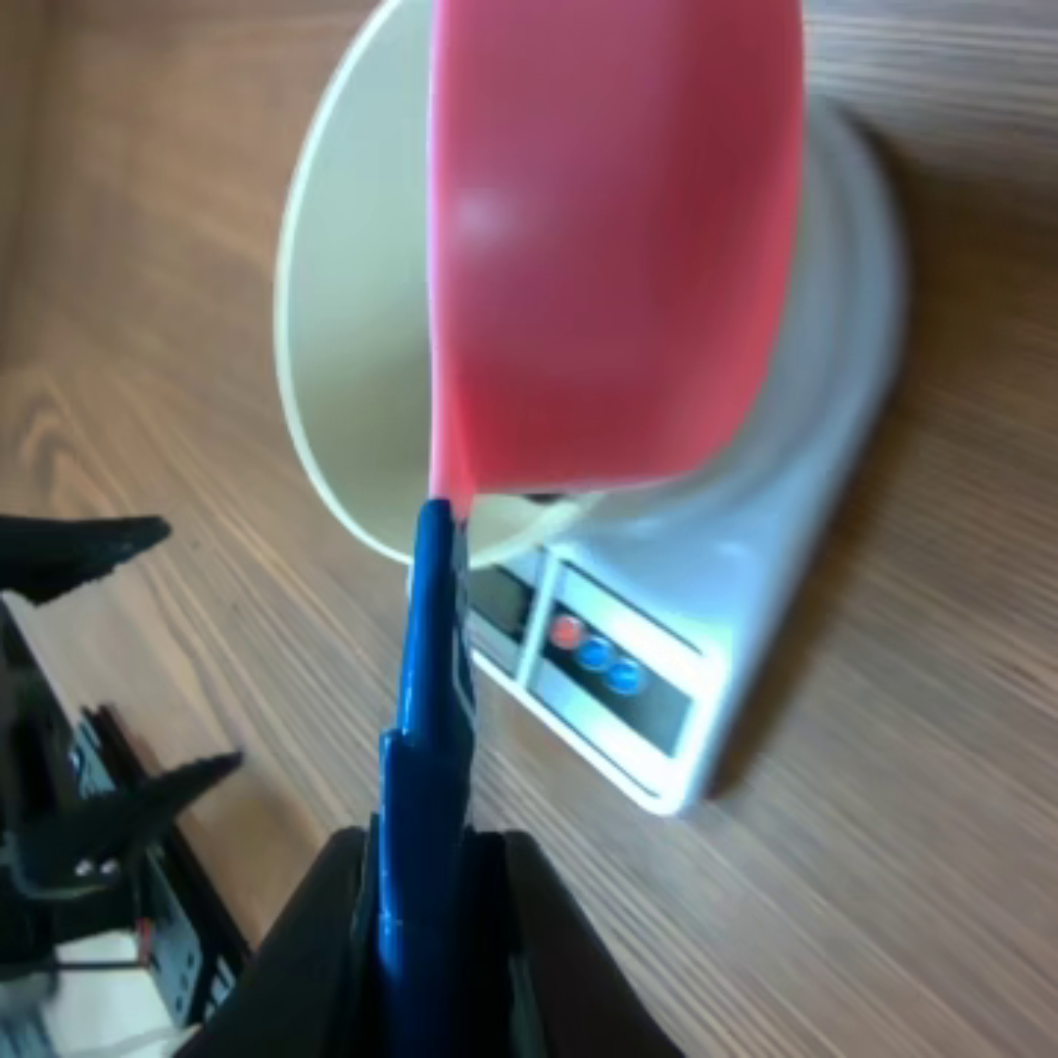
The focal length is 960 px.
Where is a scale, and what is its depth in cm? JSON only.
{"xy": [630, 618], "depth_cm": 30.6}
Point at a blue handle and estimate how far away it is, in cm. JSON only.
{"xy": [433, 736], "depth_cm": 7.9}
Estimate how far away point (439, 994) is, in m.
0.07
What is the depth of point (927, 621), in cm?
25.7
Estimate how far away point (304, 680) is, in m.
0.50
